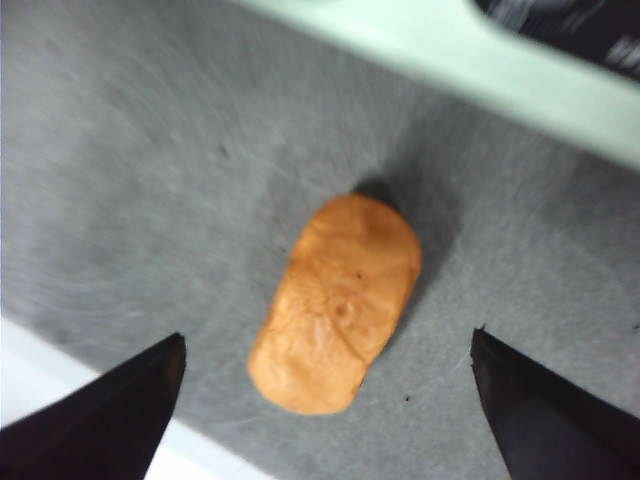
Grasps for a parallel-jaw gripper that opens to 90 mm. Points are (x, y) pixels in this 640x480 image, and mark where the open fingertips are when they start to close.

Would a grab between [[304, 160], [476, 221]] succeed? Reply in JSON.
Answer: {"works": false, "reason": "slips"}

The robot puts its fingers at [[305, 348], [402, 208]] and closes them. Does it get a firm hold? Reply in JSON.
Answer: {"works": false, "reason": "finger_hits_object"}

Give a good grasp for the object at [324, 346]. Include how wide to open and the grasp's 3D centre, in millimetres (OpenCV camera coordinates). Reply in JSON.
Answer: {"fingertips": [[273, 260], [418, 334]], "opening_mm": 70, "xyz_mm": [7, 25, 195]}

